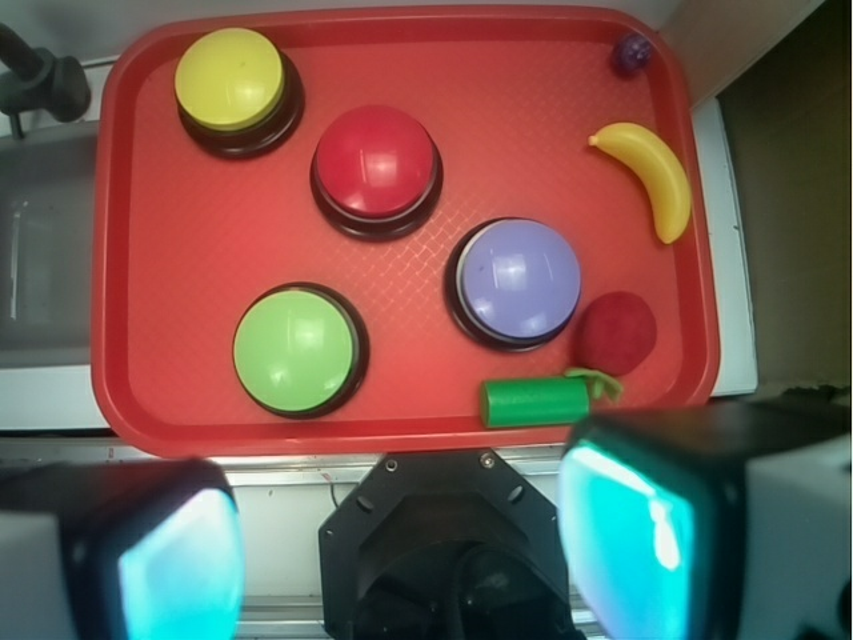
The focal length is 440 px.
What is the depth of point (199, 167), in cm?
34.3
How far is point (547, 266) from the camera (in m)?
0.302
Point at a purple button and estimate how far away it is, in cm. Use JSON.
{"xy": [520, 280], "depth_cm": 30.2}
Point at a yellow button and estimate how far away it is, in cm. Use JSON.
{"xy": [229, 80], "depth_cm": 31.1}
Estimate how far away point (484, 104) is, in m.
0.350
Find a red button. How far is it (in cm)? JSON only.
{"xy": [377, 163], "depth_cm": 30.5}
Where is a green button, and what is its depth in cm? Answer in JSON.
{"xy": [295, 351], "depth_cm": 28.5}
